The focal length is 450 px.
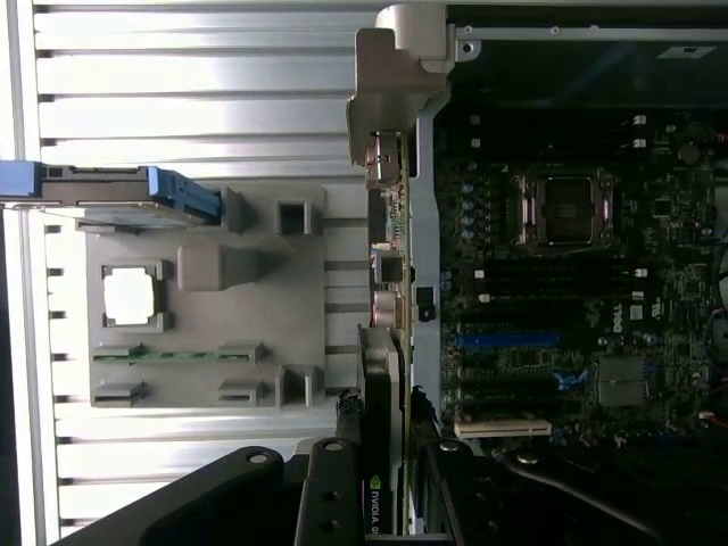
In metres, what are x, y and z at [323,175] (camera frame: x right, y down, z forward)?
(-0.037, -0.096, 0.420)

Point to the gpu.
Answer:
(387, 284)

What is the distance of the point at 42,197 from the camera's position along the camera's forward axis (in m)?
0.261

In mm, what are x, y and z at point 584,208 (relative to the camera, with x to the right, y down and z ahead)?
(201, -63, 405)

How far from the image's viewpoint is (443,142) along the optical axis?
0.399m

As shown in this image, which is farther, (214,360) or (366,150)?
(214,360)

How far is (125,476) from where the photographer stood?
42.5cm

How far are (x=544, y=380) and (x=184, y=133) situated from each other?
0.405 metres

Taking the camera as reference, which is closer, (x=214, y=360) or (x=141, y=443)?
(x=214, y=360)

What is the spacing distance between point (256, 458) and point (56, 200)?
0.241 meters

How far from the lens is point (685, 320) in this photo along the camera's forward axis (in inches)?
16.32

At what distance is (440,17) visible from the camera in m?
0.249

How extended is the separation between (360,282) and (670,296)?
29.1cm

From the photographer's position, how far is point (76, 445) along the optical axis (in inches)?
16.66

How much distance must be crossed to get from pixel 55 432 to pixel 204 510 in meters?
0.444

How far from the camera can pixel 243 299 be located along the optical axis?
0.417 meters

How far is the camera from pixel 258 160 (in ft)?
1.369

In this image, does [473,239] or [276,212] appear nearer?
[276,212]
